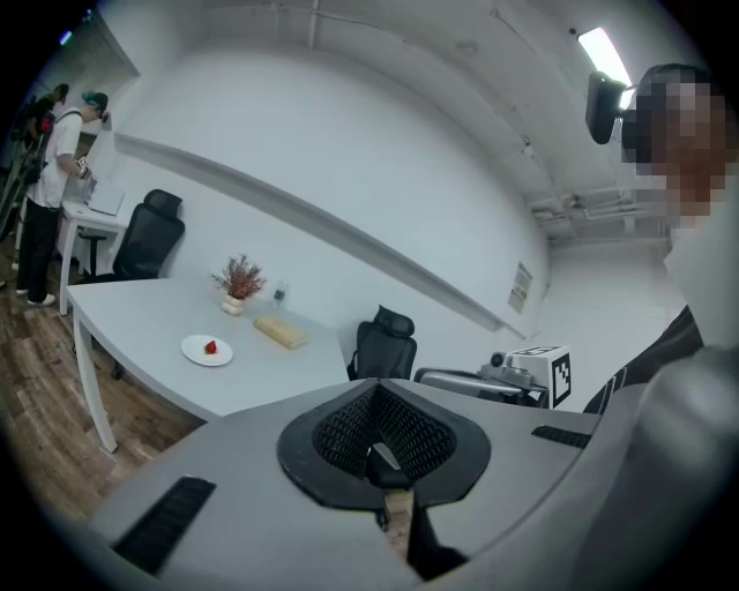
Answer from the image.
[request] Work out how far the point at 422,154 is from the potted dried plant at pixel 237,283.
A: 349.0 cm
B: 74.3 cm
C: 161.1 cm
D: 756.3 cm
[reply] C
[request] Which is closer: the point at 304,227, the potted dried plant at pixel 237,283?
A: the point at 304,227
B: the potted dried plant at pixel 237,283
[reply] B
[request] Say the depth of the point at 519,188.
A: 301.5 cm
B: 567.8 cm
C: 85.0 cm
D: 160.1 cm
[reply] D
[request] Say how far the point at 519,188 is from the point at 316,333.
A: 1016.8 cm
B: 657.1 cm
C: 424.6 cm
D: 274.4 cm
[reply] D
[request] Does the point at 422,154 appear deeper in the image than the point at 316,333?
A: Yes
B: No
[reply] A
